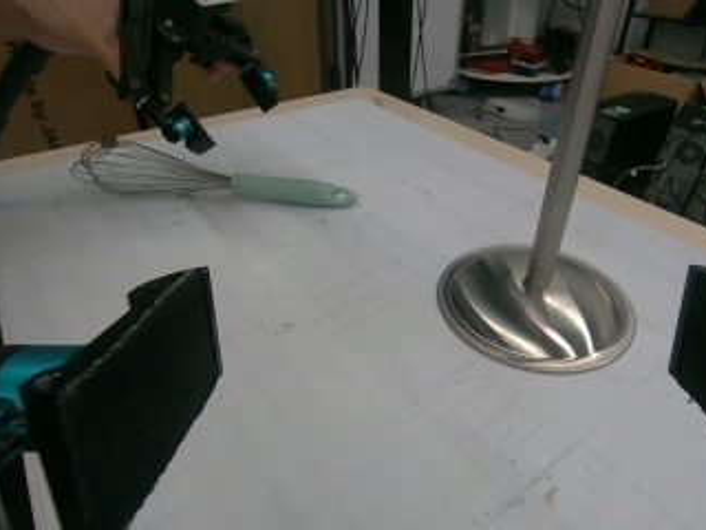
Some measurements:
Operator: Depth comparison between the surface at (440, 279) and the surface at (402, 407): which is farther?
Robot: surface at (440, 279)
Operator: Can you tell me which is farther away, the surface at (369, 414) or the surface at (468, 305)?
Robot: surface at (468, 305)
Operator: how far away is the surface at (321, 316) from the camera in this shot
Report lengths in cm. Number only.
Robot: 35.3
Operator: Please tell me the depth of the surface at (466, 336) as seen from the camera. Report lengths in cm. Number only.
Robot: 32.6
